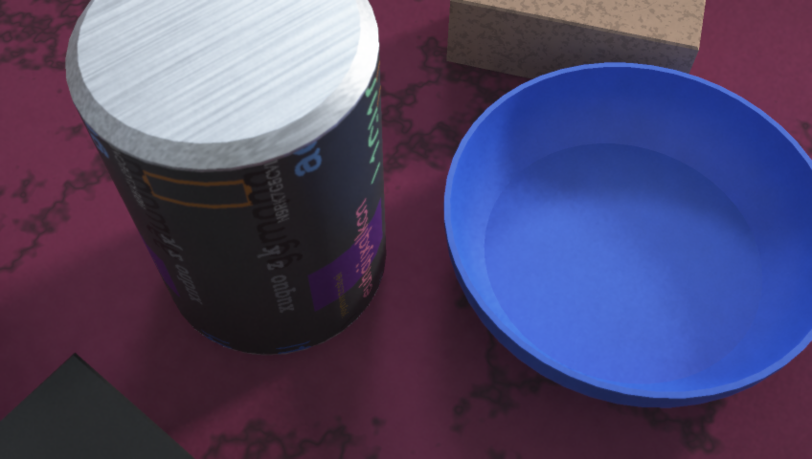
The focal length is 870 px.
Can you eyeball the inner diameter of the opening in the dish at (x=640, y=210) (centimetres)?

12.0 centimetres

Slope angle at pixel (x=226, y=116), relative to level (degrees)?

0 degrees

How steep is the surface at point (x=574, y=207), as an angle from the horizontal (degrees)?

0 degrees

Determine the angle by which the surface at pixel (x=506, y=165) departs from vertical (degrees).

44 degrees

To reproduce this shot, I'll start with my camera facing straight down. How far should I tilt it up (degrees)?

31 degrees

